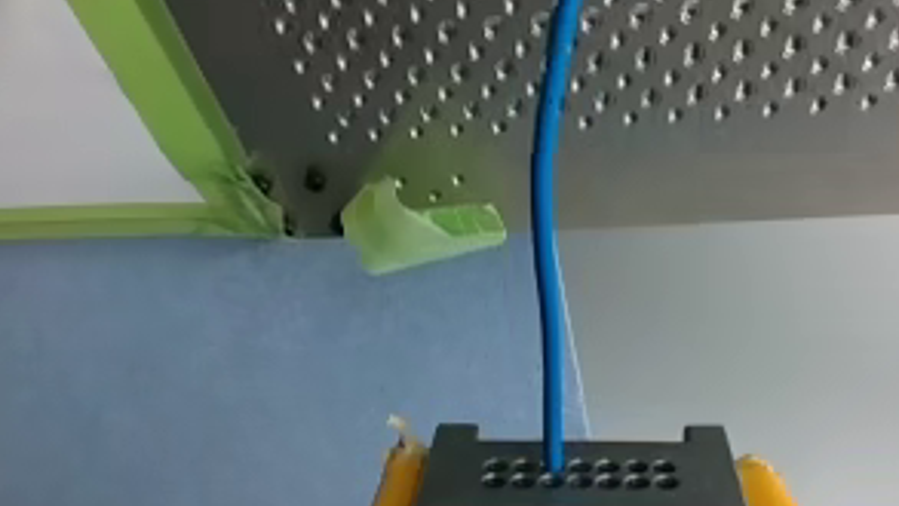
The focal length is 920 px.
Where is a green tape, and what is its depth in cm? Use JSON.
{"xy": [400, 237], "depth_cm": 45.5}
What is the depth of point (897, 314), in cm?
56.2
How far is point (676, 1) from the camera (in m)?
0.360
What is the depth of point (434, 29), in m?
0.382
